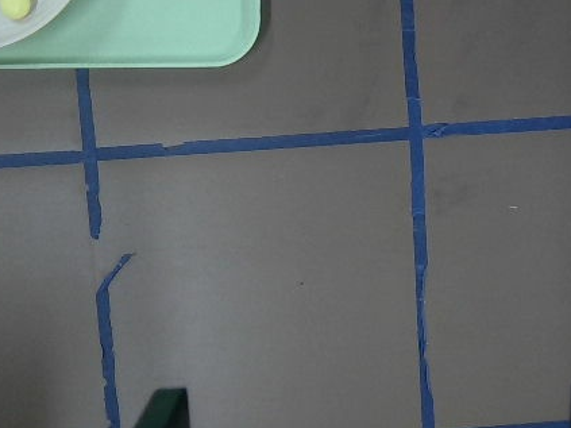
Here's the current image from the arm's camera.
depth at the spot at (70,76) (cm) = 46.9
straight-line distance the spot at (215,197) to the spot at (317,43) (cm) = 13.8
the spot at (178,214) distance to camera (cm) = 48.0
Euclidean distance the spot at (551,23) to the spot at (178,214) (cm) = 31.3
the spot at (215,197) depth from viewpoint (cm) = 47.7
